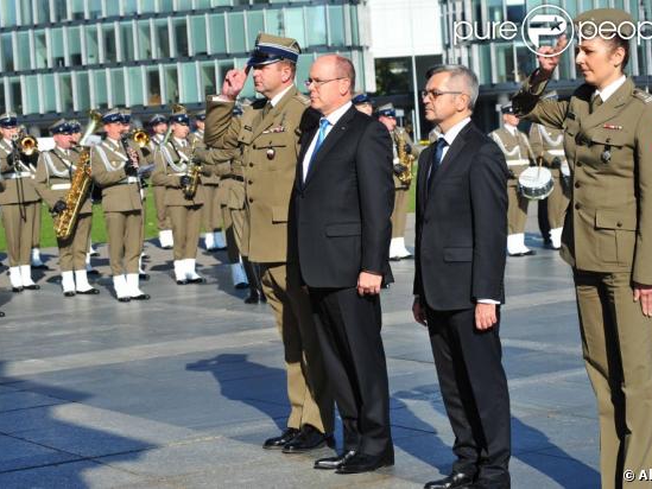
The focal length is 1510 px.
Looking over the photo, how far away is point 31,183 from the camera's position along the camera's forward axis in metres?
21.1

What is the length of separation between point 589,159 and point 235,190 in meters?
11.0

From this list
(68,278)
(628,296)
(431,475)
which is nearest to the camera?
(628,296)

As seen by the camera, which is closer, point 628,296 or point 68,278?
point 628,296

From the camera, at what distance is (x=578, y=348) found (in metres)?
11.4

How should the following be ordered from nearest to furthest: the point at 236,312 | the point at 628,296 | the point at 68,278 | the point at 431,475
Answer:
the point at 628,296 < the point at 431,475 < the point at 236,312 < the point at 68,278

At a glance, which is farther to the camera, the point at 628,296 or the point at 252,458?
the point at 252,458

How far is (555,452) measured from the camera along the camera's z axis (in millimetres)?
7738

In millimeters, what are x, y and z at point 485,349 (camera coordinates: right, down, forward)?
(732, 483, 6929)

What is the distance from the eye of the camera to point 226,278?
20.5 meters

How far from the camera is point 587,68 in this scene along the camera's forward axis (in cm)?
627

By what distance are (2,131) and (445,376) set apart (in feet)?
49.4

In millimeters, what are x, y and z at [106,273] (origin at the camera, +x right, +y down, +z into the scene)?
(-3270, 433, 22439)

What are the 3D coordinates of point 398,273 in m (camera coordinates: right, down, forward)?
(0.95, 0.38, 19.70)

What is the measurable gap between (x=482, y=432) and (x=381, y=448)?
82 cm

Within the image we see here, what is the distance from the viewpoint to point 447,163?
6984 millimetres

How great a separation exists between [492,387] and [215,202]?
60.3 feet

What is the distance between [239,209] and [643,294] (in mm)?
11119

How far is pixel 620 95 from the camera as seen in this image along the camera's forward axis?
6273 mm

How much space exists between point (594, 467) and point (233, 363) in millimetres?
4971

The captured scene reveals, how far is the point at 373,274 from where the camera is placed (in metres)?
7.53

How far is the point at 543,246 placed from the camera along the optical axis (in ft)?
74.4

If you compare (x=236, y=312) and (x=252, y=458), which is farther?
(x=236, y=312)
